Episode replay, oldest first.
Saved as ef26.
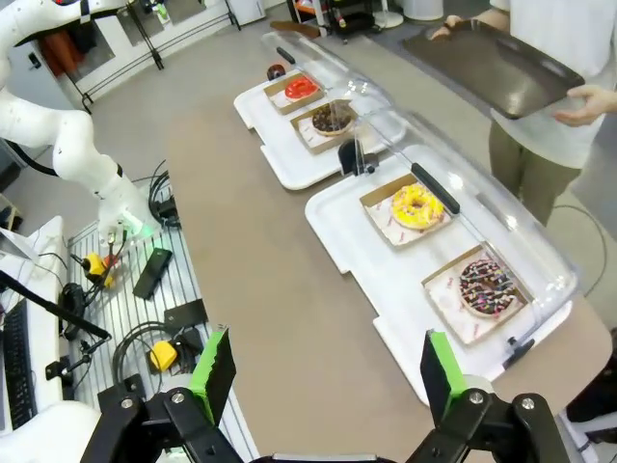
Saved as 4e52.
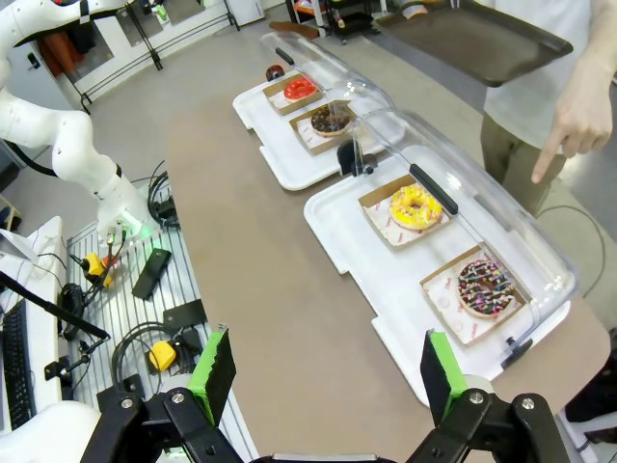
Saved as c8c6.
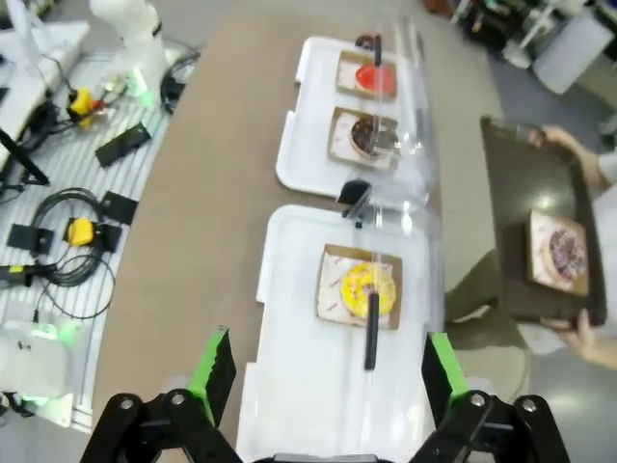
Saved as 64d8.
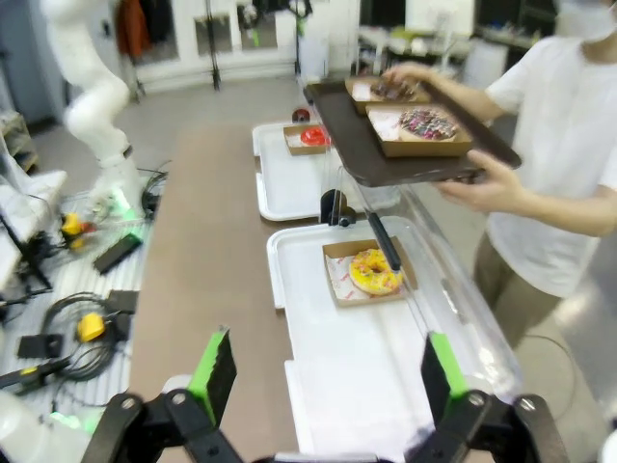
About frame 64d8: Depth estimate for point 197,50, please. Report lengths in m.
3.659 meters.
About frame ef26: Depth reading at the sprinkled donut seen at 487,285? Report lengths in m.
0.496 meters.
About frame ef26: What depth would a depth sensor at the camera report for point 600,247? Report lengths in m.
1.336 meters.
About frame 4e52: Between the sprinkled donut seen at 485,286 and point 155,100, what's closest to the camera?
The sprinkled donut seen at 485,286.
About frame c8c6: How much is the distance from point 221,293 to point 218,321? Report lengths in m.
0.048 meters.
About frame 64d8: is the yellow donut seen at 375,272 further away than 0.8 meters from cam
No.
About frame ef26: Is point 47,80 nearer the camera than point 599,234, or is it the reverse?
Point 599,234.
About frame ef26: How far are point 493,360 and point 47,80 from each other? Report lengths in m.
4.384 meters.
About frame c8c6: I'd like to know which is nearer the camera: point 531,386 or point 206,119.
Point 206,119.
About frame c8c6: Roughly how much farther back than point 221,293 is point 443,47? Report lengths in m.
1.735 meters.
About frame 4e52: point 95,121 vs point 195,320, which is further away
Point 95,121.
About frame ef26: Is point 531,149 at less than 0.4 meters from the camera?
No.
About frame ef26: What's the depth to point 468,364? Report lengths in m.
0.466 meters.
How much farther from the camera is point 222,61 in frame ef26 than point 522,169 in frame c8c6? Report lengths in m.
2.513 meters.
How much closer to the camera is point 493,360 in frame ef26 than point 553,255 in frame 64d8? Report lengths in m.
0.146 meters.
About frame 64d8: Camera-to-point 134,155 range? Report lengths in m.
2.671 meters.
